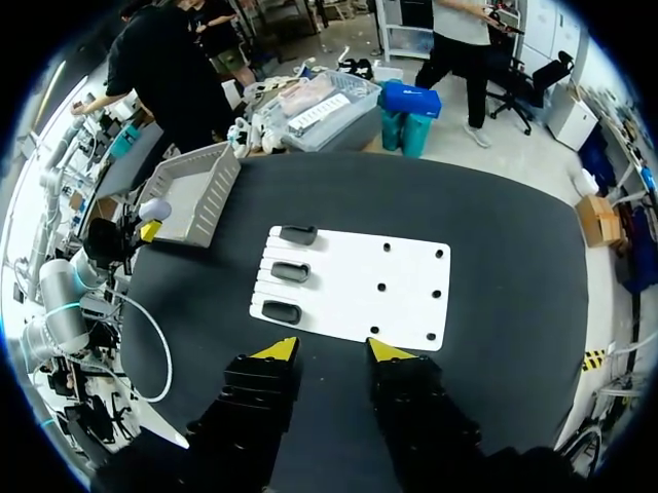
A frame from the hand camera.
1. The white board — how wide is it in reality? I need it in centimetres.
~15.7 centimeters
